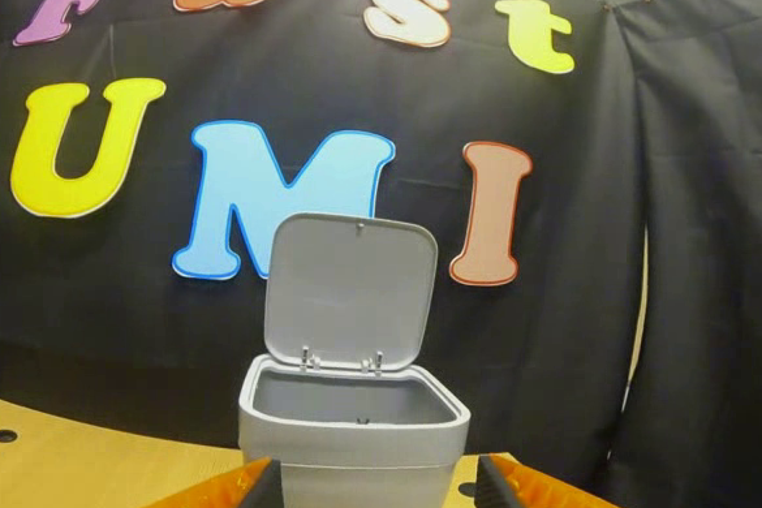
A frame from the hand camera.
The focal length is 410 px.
Would you mind estimating how wide the lid at (351, 279) is?
1. 0.189 m
2. 0.098 m
3. 0.051 m
Answer:
1. 0.189 m
